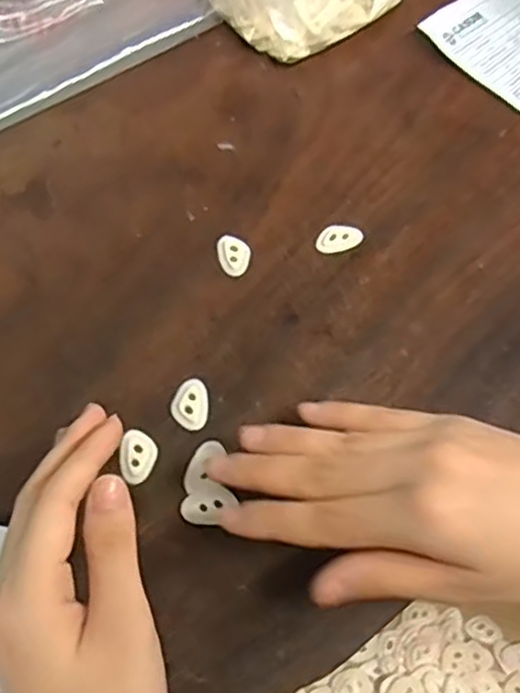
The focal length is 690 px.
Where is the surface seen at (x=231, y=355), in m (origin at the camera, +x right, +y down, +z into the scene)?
(-0.014, 0.005, 0.359)

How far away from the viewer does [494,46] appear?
0.453 metres

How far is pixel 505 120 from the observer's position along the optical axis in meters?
0.426

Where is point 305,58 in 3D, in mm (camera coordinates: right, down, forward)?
(30, -187, 448)

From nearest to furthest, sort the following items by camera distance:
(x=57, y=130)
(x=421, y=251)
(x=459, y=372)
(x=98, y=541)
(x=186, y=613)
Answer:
(x=98, y=541) → (x=186, y=613) → (x=459, y=372) → (x=421, y=251) → (x=57, y=130)

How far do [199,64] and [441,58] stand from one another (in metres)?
0.158

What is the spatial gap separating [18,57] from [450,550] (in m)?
0.397

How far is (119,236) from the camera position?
15.56 inches

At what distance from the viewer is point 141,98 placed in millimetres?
442

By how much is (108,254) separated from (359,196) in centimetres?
14.7

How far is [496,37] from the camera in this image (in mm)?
460

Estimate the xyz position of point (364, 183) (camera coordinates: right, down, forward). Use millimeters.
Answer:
(62, -97, 407)

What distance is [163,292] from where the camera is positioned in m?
0.381

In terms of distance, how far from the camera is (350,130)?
0.423m

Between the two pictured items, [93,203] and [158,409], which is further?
[93,203]

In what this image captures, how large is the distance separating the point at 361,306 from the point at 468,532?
14.9 centimetres

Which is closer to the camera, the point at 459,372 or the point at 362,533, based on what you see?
the point at 362,533

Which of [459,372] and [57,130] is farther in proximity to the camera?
[57,130]

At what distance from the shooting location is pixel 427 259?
1.244ft

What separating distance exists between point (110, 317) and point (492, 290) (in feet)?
0.675

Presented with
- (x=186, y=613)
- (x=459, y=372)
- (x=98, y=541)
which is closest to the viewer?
(x=98, y=541)

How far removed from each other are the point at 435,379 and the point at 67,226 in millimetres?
220

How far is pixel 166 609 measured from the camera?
304 millimetres
